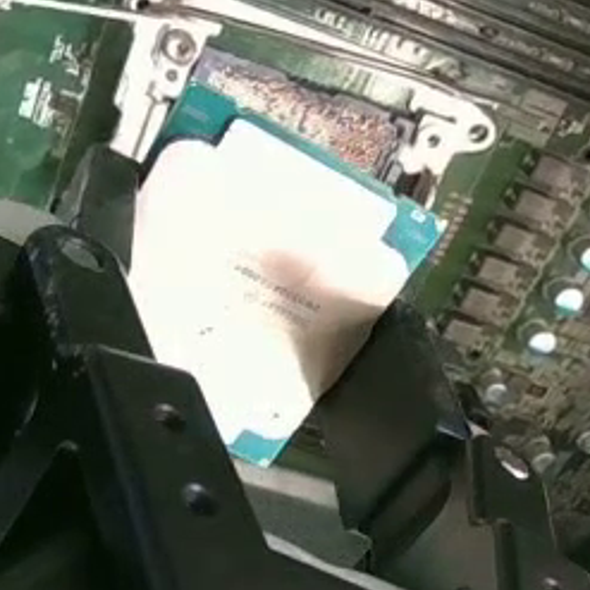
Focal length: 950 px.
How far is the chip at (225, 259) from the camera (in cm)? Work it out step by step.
Physical size: about 4.3 cm
Edges: (136, 197), (356, 350)
Size in pixels = sqrt((356 - 136)^2 + (350 - 197)^2) = 268 px
Distance = focal length * physical size / size in pixels = 950 * 4.3 / 268 = 15.2 cm
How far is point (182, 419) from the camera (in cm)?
8.7
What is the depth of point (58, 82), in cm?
24.7
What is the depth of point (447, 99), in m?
0.248
